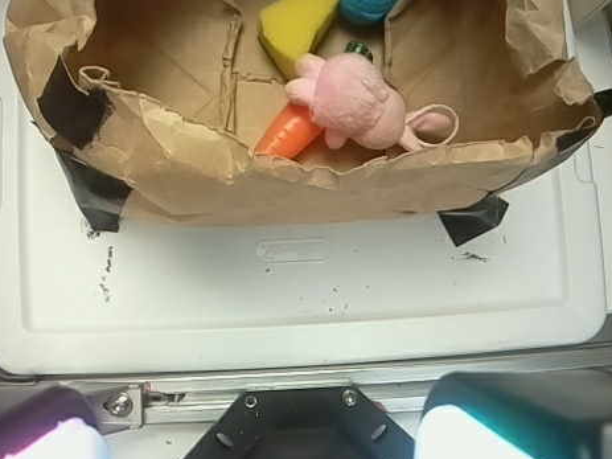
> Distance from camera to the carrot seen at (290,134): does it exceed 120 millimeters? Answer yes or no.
yes
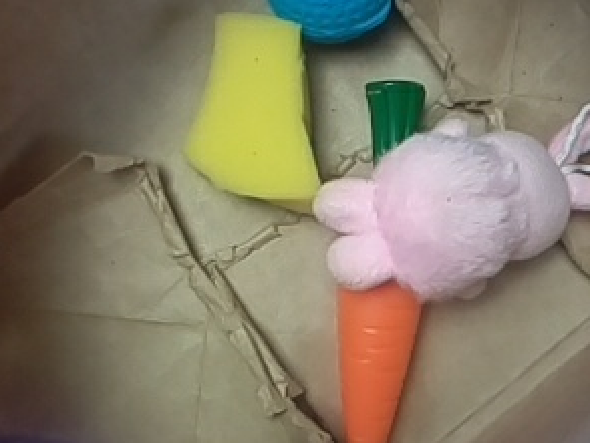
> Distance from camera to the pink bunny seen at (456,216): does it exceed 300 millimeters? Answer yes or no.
no
